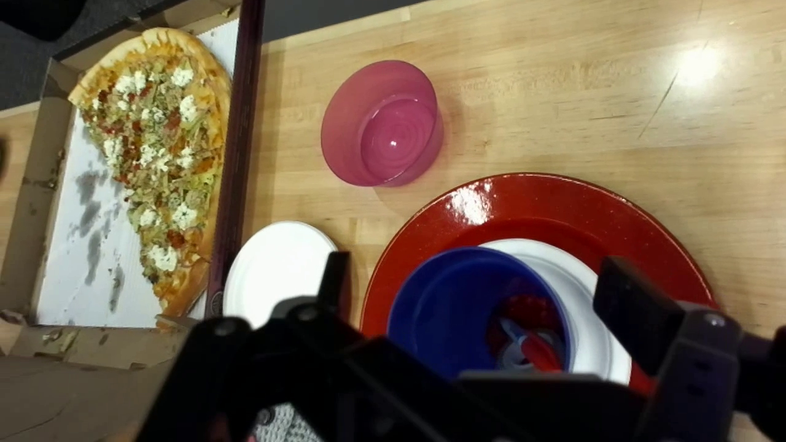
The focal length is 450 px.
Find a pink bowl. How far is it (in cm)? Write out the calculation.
Pixel: (383, 118)
Edges: (382, 61), (382, 185)
Span in pixels = 185 - 61 = 124 px
True span ≈ 11.4 cm
Depth = focal length · true span / span in pixels = 450 · 11.4 / 124 = 41.4 cm
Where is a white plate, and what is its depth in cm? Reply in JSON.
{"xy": [277, 271], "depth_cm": 47.7}
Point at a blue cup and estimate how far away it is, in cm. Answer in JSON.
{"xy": [454, 290], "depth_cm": 26.2}
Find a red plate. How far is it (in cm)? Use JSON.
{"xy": [552, 209], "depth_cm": 34.1}
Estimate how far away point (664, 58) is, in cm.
33.9
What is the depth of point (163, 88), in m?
0.61
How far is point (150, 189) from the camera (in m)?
0.60
